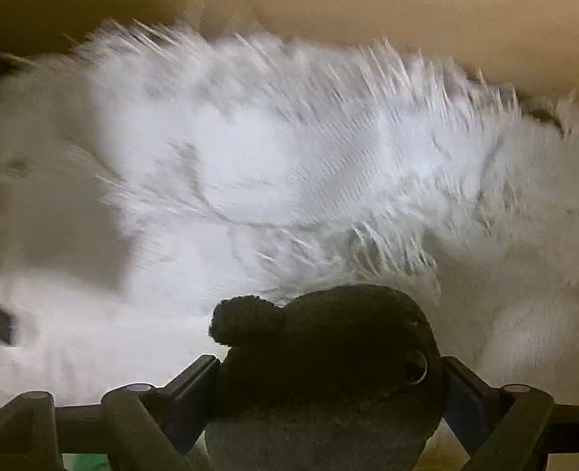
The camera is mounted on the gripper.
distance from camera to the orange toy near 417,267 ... orange toy not visible
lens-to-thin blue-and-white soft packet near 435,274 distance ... not in view
larger camera distance pixel 536,361 or the black plush toy near 320,383 ... pixel 536,361
pixel 481,420 z-depth ... 3.6 inches
